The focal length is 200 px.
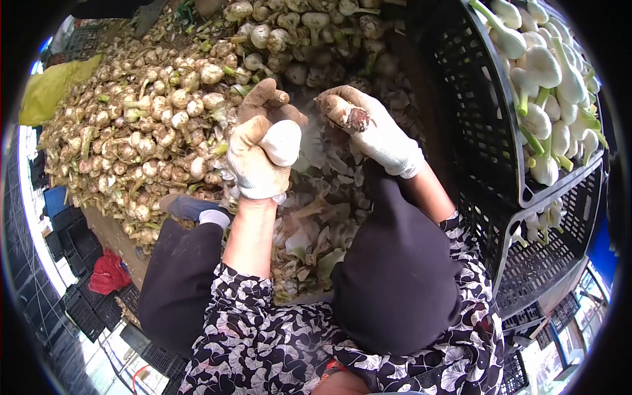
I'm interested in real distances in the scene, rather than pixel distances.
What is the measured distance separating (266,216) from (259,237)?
2.9cm

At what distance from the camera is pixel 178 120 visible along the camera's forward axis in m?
0.375

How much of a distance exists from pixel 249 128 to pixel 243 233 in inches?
5.12

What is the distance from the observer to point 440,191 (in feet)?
0.749

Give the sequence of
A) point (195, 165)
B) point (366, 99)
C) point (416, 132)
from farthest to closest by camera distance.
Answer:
point (195, 165)
point (416, 132)
point (366, 99)

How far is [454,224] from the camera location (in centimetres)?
23.5

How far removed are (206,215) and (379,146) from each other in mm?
478

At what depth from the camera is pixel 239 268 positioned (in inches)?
9.96

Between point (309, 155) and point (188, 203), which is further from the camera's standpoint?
point (188, 203)

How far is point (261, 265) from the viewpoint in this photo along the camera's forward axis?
10.91 inches

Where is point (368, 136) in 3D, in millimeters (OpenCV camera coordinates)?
(59, -72, 200)

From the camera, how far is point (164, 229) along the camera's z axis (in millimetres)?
377

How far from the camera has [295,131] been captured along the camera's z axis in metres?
0.215

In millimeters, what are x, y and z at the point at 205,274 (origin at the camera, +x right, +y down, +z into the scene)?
(-200, 131, 327)

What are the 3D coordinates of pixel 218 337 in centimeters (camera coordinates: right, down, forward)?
(-11.7, 16.7, 19.5)

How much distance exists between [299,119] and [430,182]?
0.178 m

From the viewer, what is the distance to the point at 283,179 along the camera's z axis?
0.248 metres

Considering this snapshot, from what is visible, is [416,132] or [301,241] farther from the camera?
[301,241]

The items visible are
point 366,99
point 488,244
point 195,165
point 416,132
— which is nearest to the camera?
point 366,99

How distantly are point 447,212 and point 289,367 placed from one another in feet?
0.895

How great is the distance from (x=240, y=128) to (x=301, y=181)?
336 mm

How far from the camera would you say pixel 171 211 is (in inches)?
19.61

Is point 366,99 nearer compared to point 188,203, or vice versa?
point 366,99
